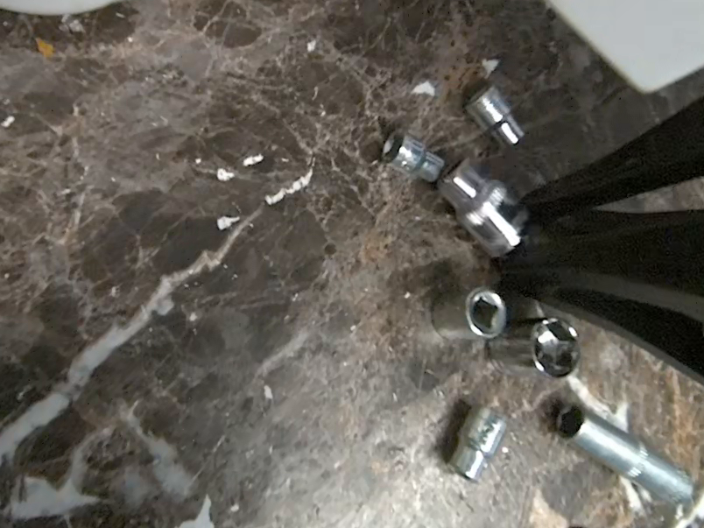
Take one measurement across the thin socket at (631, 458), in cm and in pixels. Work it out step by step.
Actual size ≈ 5.2 cm
Edge pixels: (557, 412), (693, 497)
Apparent size = √((693 - 557)² + (497 - 412)²) = 160 px
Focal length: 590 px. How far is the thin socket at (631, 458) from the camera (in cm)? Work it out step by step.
Distance = focal length × actual size / apparent size = 590 × 5.2 / 160 = 19.2 cm
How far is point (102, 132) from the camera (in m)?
0.159
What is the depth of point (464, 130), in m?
0.196
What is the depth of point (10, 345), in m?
0.143
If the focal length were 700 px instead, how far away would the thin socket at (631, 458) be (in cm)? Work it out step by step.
Distance = focal length × actual size / apparent size = 700 × 5.2 / 160 = 22.8 cm
